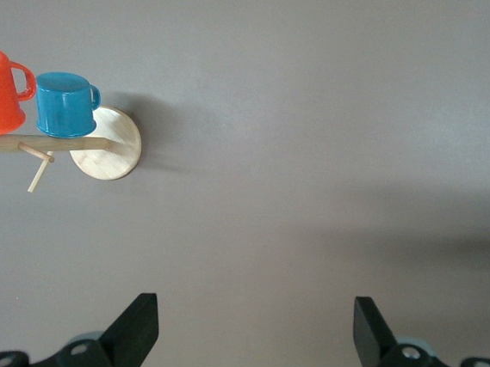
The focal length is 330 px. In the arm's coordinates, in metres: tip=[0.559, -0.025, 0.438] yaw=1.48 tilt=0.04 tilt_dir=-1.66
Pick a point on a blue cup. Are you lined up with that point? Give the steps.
Blue cup: at (66, 99)
Where the gripper would land: (281, 201)
Offset right in the image ≈ -0.279 m
Offset up in the image ≈ 0.163 m
Image right, in the arm's axes = (cos(yaw), sin(yaw)) = (cos(1.48), sin(1.48)) = (0.091, 0.996)
Image up, in the arm's axes = (-sin(yaw), cos(yaw)) = (-0.996, 0.091)
Move = offset right × image right + offset up × image up = -0.279 × (0.091, 0.996) + 0.163 × (-0.996, 0.091) = (-0.188, -0.263) m
Goal = tip + move = (0.559, -0.025) + (-0.188, -0.263) = (0.371, -0.288) m
Length of the move = √((-0.188)² + (-0.263)²) = 0.323 m
Lined up (within 0.02 m)? 0.323 ≥ 0.02, so no
